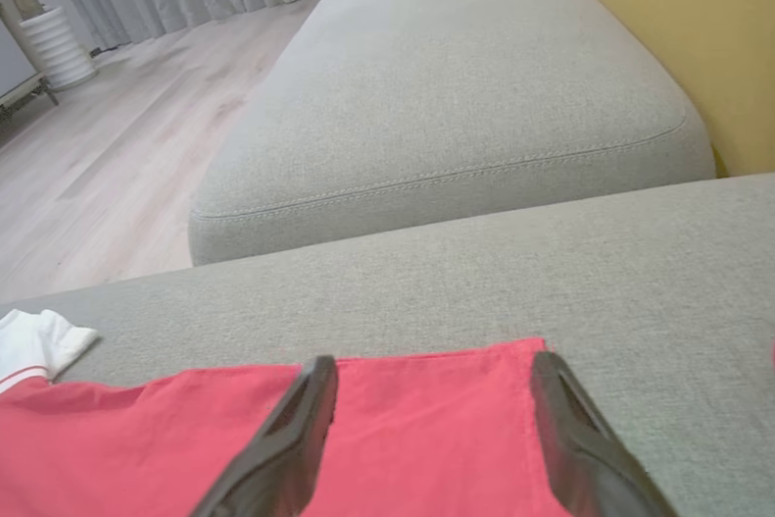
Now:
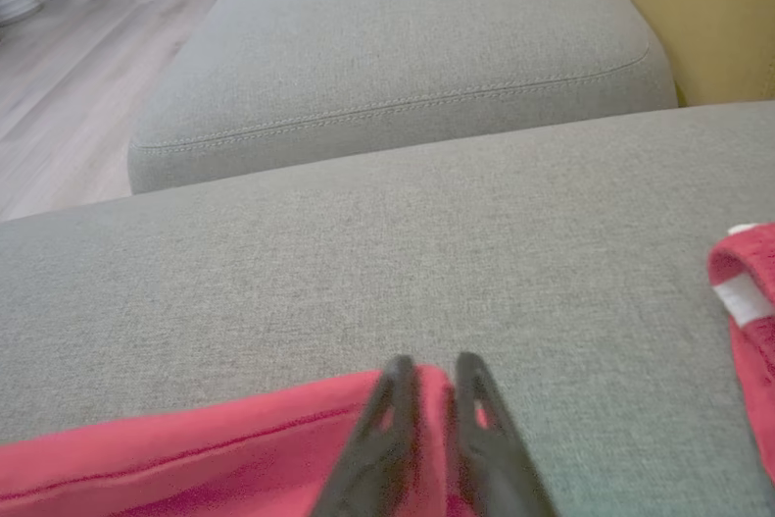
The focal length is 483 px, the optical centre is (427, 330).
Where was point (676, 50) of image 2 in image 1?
[711, 114]
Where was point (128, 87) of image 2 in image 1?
[178, 148]
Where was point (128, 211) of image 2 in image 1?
[199, 285]
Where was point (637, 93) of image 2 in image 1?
[676, 159]
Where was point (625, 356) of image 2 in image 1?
[696, 444]
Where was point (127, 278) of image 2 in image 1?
[205, 354]
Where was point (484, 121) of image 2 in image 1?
[527, 188]
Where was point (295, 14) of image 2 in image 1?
[344, 90]
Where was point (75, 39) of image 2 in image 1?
[129, 103]
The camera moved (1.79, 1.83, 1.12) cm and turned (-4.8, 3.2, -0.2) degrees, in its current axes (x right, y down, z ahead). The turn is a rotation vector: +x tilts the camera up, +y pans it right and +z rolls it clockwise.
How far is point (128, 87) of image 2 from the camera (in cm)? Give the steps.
Same point in image 1: (178, 148)
Lens distortion: small
Without the rotation = (178, 148) rotated by (4.8, -3.2, 0.2) degrees = (133, 92)
Shift in x = 133 - 128 = 5 px, too small to triangulate
Estimated depth: about 148.0 cm
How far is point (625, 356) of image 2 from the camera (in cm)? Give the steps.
Same point in image 1: (696, 444)
Lens distortion: small
Without the rotation = (696, 444) rotated by (4.8, -3.2, 0.2) degrees = (658, 400)
Shift in y = 400 - 356 = 44 px
Pixels from centre = 400 - 330 = 70 px
Depth = (focal length * move down - pixels from centre * move ahead) / shift = (483 * 1.83 - 70 * 1.12) / 44 = (883.89 - 78.4) / 44 = 805.49 / 44 = 18.3 cm
